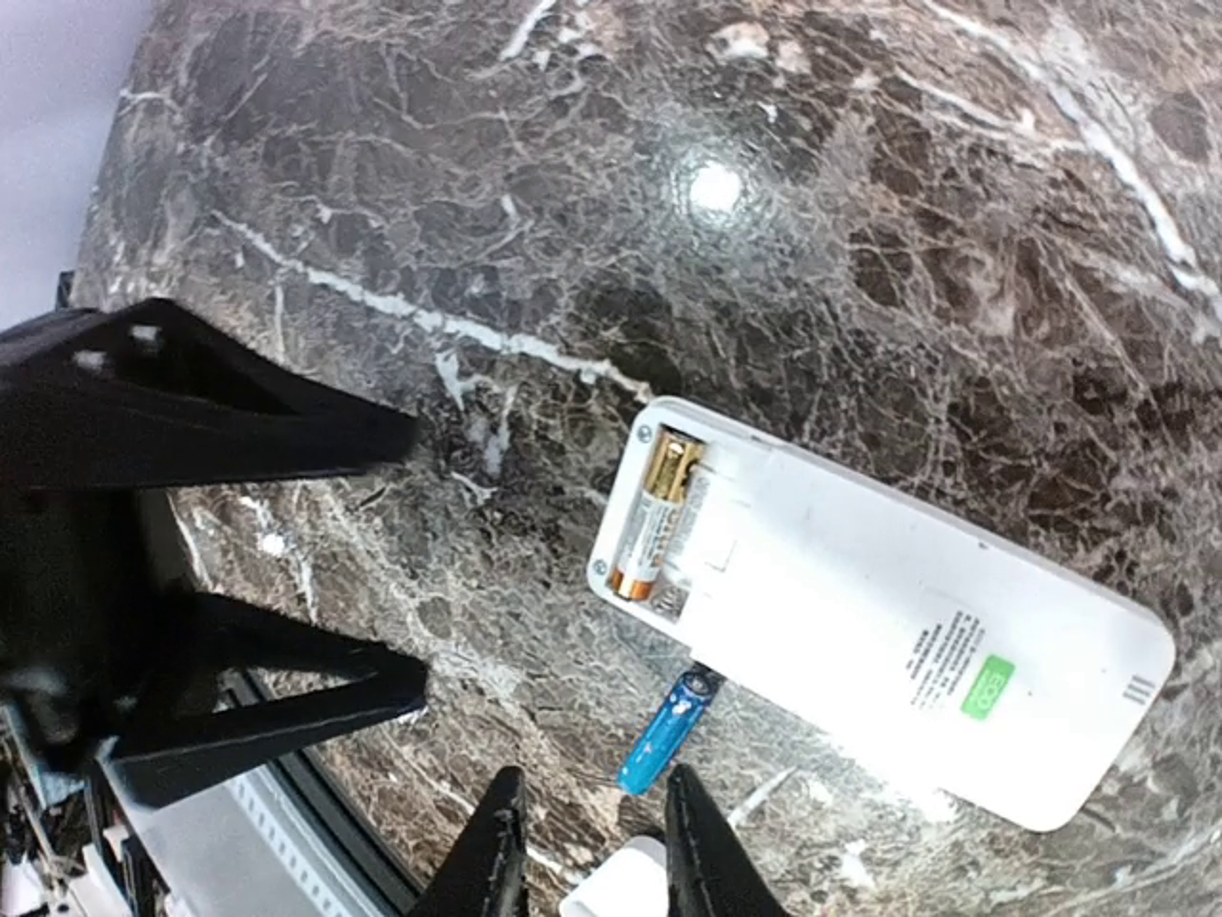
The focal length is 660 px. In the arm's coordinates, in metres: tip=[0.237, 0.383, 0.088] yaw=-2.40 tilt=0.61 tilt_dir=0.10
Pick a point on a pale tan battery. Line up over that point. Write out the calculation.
Pale tan battery: pixel (676, 453)
Where the gripper would land: (724, 661)
Gap right in the image ≈ -0.014 m
Gap up in the image ≈ 0.048 m
Image right, in the arm's axes = (cos(yaw), sin(yaw)) = (cos(-2.40), sin(-2.40)) = (-0.737, -0.675)
Image up, in the arm's axes = (-sin(yaw), cos(yaw)) = (0.675, -0.737)
Move = gap right · image right + gap up · image up = -0.014 · (-0.737, -0.675) + 0.048 · (0.675, -0.737) = (0.043, -0.026) m
New position = tip + move = (0.237, 0.383) + (0.043, -0.026) = (0.280, 0.357) m
Distance to move = √(0.043² + (-0.026)²) = 0.050 m
Lined up to begin with (within 0.02 m)? 0.050 ≥ 0.02, so no
